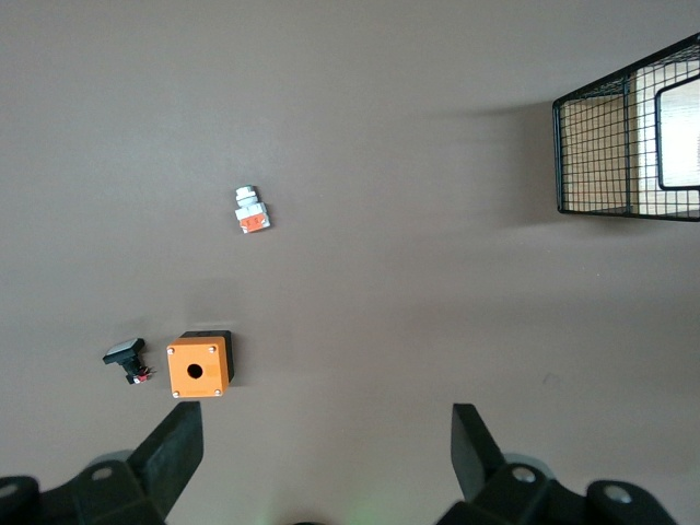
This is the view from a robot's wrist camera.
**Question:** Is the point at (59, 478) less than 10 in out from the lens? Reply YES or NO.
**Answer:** NO.

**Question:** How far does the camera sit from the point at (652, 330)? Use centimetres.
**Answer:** 64.7 cm or so.

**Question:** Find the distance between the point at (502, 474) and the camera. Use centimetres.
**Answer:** Somewhere near 10.8 cm.

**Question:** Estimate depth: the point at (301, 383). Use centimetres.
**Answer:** Approximately 65.8 cm.

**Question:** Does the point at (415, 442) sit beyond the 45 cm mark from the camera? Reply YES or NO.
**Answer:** YES.

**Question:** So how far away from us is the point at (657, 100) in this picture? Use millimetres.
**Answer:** Maybe 405 mm.

